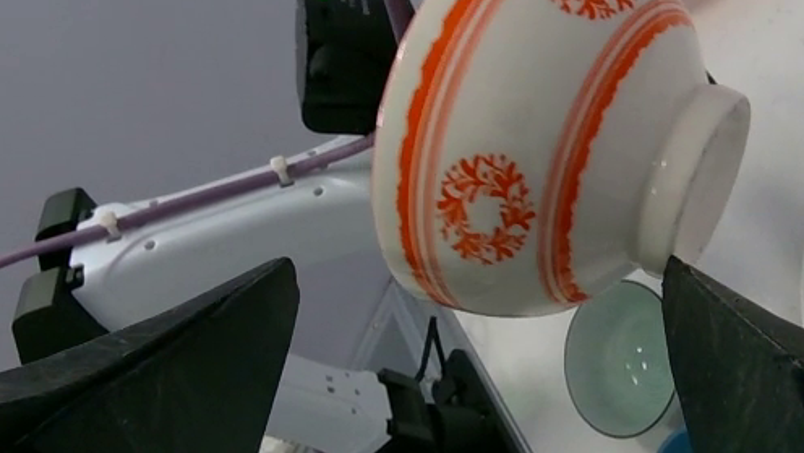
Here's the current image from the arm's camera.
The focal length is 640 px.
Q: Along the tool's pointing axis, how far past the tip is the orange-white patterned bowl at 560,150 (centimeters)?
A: 1.0
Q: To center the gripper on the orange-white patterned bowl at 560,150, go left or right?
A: right
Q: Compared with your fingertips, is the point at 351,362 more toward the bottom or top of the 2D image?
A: bottom
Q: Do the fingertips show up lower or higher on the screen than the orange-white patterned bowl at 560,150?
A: lower
